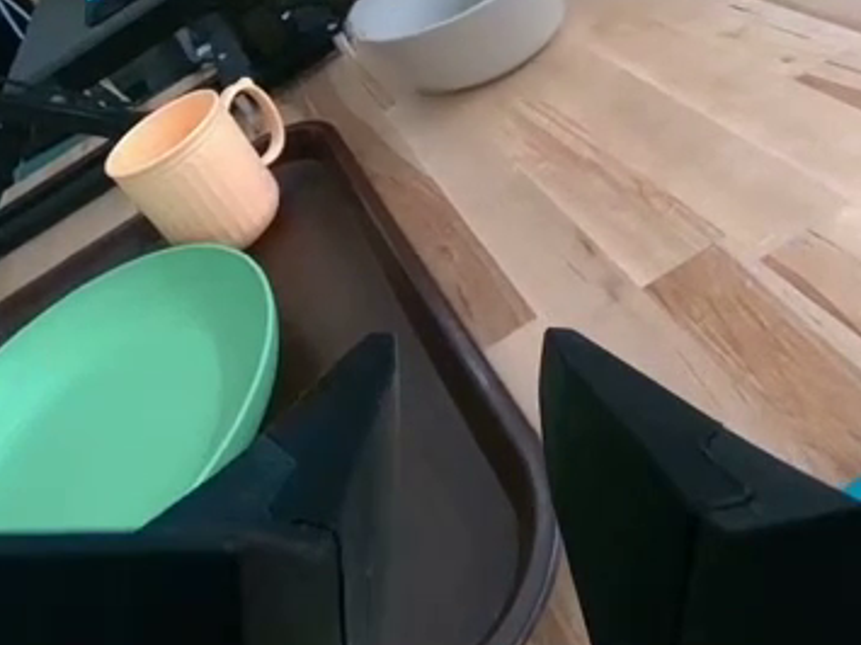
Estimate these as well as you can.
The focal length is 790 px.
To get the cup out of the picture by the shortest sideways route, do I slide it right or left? Left.
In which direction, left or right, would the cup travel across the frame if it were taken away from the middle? Left.
